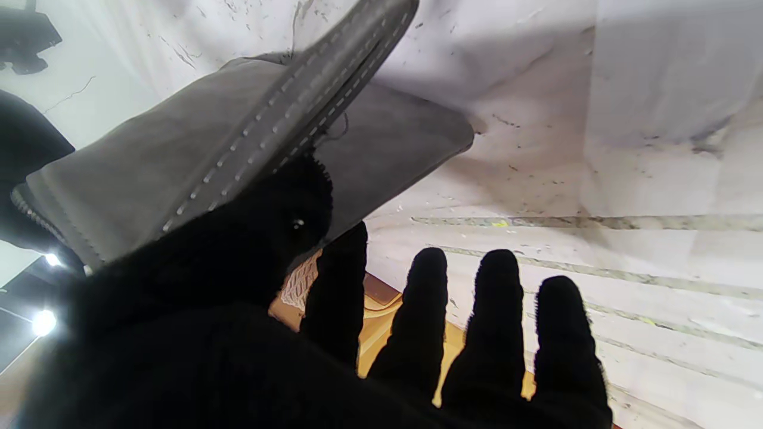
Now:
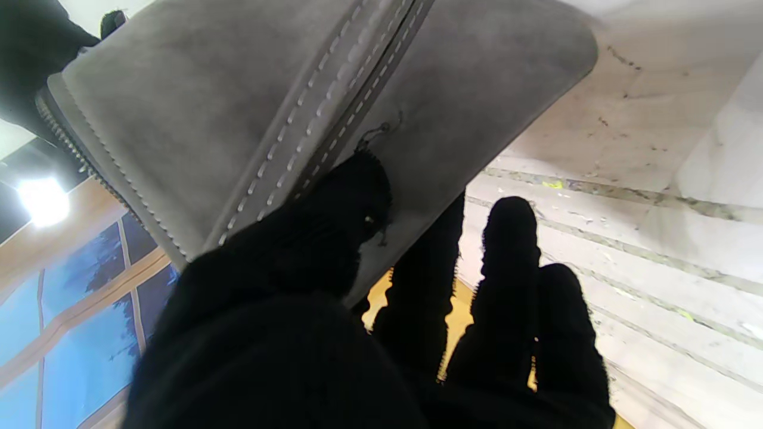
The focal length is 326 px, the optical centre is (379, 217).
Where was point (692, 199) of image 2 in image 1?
[600, 217]
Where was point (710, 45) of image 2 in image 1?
[555, 105]
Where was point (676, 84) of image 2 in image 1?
[547, 134]
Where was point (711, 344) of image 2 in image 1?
[680, 345]
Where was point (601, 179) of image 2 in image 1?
[531, 213]
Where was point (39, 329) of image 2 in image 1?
out of view
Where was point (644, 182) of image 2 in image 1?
[561, 209]
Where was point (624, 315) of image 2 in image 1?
[604, 333]
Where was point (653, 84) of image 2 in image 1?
[533, 136]
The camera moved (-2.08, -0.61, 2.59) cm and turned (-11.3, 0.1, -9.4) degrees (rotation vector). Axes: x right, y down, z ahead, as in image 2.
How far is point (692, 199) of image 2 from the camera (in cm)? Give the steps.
Same point in image 1: (600, 217)
Lens distortion: small
With the camera's turn undone = (600, 217) rotated by (11.3, -0.1, 9.4) degrees = (603, 189)
Shift in x = 603 - 692 = -89 px
Pixels from centre = 603 - 379 = 224 px
Depth = (focal length * move right - pixels from centre * move ahead) / shift = (326 * (-2.08) - 224 * 2.59) / (-89) = (-678.08 - 580.16) / (-89) = -1258.24 / (-89) = 14.1 cm
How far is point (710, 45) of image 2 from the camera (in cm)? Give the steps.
Same point in image 1: (555, 105)
Lens distortion: too large to triangulate
Estimated depth ≈ 9.8 cm
